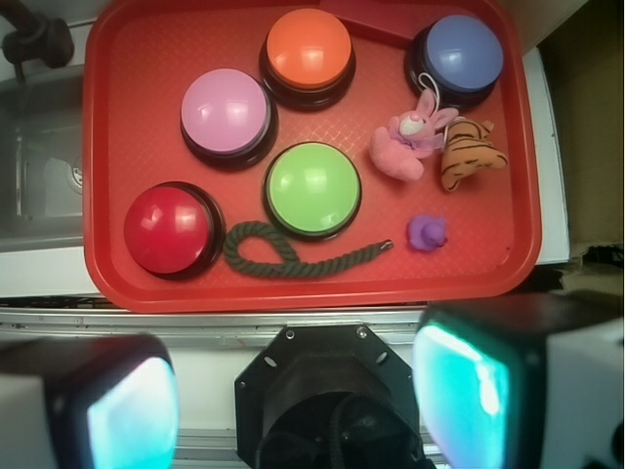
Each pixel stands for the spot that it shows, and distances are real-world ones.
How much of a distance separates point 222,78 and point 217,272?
0.551ft

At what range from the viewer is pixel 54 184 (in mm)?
294

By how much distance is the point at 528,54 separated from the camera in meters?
0.310

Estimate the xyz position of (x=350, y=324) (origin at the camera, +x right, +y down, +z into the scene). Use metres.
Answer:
(0.046, 0.074, 0.277)

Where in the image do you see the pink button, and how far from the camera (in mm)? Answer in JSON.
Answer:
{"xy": [227, 112], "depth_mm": 266}

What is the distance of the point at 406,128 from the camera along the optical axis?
10.36 inches

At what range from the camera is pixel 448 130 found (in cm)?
27.8

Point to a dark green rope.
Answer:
(292, 256)

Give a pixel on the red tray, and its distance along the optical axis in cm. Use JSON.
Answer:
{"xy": [108, 147], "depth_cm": 29.5}

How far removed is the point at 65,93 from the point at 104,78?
0.148ft

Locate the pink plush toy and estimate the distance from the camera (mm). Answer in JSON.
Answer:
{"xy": [408, 145], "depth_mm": 271}

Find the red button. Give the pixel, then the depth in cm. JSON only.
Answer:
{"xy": [168, 228], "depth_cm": 25.7}

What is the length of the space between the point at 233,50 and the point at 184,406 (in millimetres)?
336

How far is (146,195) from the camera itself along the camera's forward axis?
262mm

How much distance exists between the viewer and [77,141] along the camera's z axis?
0.970ft

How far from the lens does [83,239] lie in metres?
0.292

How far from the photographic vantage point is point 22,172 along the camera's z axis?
0.295 meters

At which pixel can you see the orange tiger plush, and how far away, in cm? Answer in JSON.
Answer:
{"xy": [470, 154], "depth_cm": 25.5}

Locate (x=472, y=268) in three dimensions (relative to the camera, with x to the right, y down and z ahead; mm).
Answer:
(164, 27, 295)

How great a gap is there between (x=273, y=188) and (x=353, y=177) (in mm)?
67
